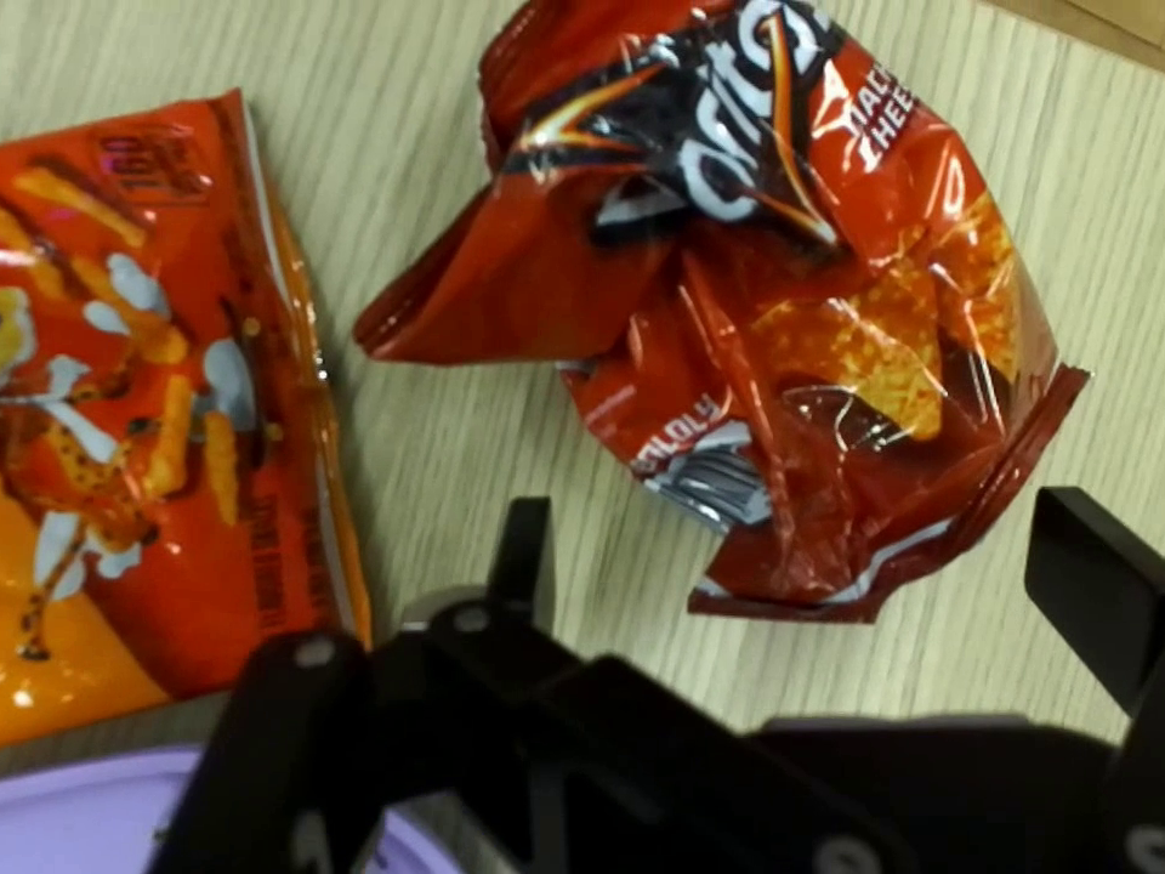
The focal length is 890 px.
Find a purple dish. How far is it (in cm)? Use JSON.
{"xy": [69, 821], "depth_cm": 17.8}
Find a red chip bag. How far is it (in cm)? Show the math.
Pixel: (728, 240)
Opposite edges: (483, 94), (1004, 505)
Apparent size = √((1004 − 483)² + (505 − 94)²) = 664 px
True size ≈ 12.2 cm
Distance = focal length × true size / apparent size = 890 × 12.2 / 664 = 16.4 cm
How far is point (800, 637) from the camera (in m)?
0.210
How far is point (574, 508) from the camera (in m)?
0.199
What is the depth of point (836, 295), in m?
0.158
